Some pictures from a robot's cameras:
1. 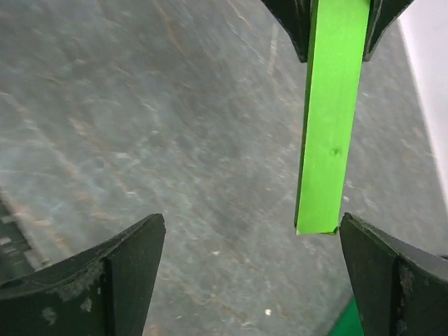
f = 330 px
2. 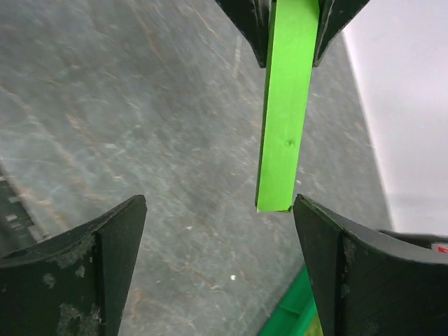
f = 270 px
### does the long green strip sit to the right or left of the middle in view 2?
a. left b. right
b

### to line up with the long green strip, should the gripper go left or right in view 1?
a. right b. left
a

